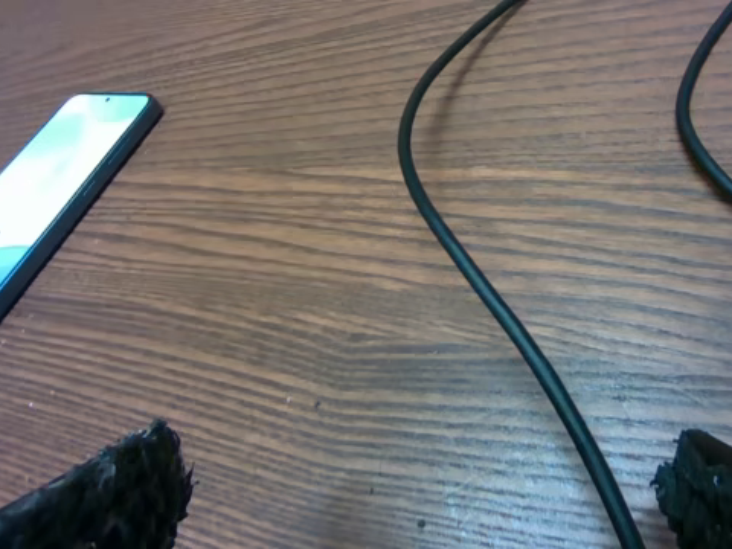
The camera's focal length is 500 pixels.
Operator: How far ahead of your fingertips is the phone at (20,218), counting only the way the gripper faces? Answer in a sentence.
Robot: The gripper's remaining advance to be level with the phone at (20,218) is 0.156 m.
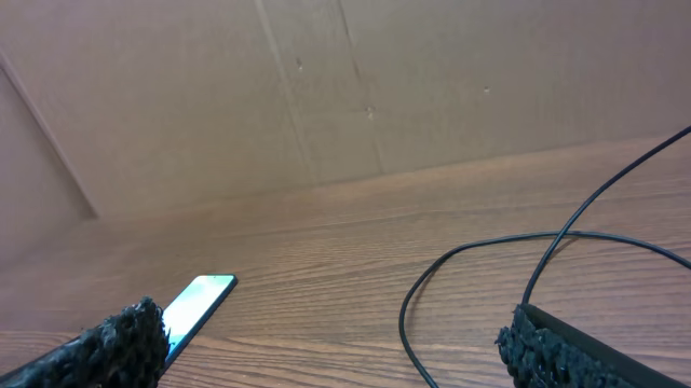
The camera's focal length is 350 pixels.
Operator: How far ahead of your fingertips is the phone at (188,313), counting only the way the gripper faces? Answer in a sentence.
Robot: The gripper's remaining advance to be level with the phone at (188,313) is 0.256 m.
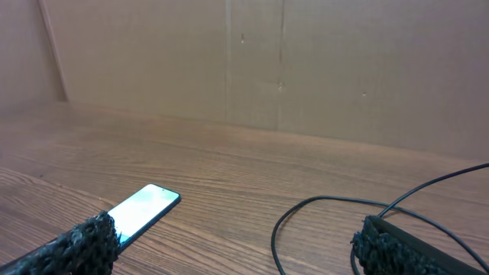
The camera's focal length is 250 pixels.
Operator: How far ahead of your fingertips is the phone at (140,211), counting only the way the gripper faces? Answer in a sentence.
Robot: The gripper's remaining advance to be level with the phone at (140,211) is 0.217 m.
